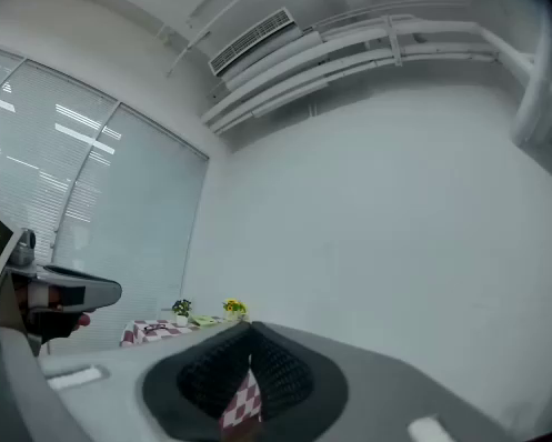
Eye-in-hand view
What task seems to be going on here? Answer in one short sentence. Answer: The exact task isn't clear, but someone at the left is holding a grey and black device.
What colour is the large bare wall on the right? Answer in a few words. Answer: White or pale grey.
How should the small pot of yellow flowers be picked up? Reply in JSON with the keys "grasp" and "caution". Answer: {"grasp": "Hold it gently around the pot and keep it upright", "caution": "Avoid squeezing or pulling on the flowers"}
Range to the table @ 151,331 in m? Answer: The depth is 0.57 metres.
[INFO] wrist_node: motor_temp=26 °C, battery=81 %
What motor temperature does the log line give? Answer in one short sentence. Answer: The log line gives a motor temperature of 26 °C.
